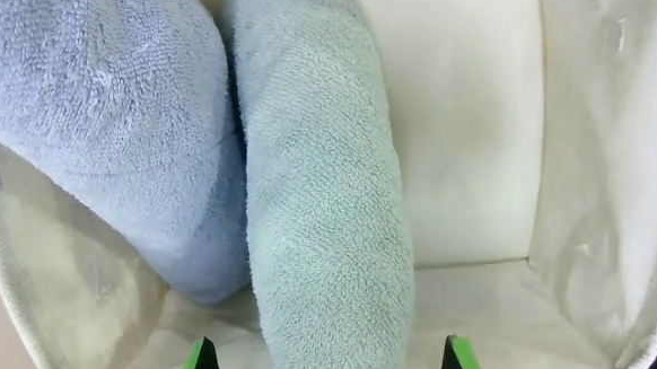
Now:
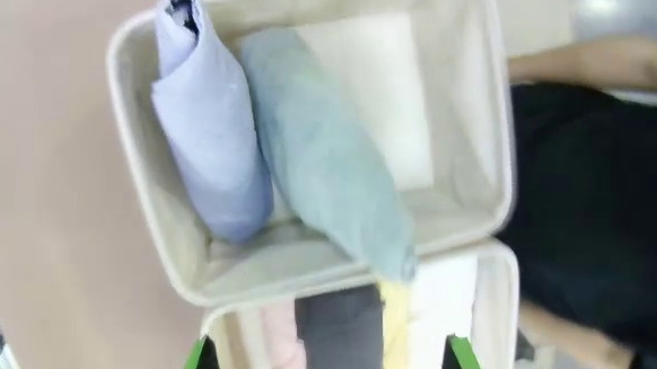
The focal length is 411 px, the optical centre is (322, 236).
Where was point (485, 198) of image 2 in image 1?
[610, 334]
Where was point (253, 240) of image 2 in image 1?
[226, 304]
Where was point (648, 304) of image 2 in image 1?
out of view
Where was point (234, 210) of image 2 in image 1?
[186, 270]
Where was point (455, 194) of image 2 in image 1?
[558, 294]
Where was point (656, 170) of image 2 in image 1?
out of view
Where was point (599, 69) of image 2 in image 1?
out of view
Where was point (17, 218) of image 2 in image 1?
out of view
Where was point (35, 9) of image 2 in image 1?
out of view
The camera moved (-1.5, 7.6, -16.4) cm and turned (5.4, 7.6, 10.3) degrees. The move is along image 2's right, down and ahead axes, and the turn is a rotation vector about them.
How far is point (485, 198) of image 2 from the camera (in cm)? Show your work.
In image 1: (610, 334)
Lens distortion: too large to triangulate
Depth ≈ 34.6 cm
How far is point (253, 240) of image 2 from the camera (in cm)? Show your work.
In image 1: (226, 304)
Lens distortion: small
Without the rotation = (226, 304) rotated by (-5.4, -7.6, -10.3) degrees = (182, 370)
Shift in y = 370 - 240 = 130 px
Pixels from centre = 370 - 236 = 134 px
Depth = (focal length · move down - pixels from centre · move ahead) / shift = (411 · 7.6 - 134 · (-16.4)) / 130 = (3123.6 - (-2197.6)) / 130 = 5321.2 / 130 = 40.9 cm
